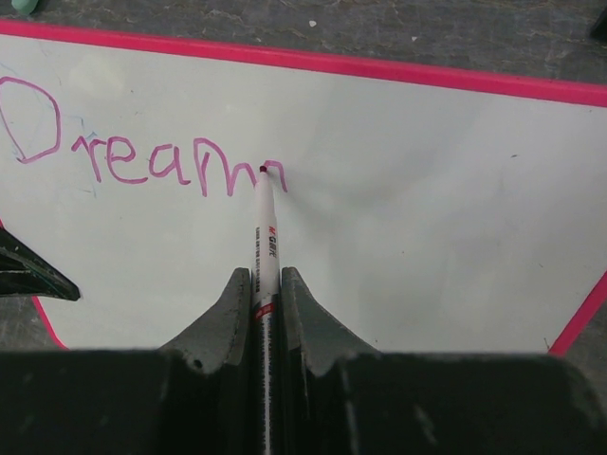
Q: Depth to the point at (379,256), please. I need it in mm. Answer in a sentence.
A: It's about 201 millimetres away.
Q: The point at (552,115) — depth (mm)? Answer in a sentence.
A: I'd estimate 149 millimetres.
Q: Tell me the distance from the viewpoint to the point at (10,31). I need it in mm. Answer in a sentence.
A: Its depth is about 180 millimetres.
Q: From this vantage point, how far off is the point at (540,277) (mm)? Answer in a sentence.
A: The point at (540,277) sits about 186 millimetres away.
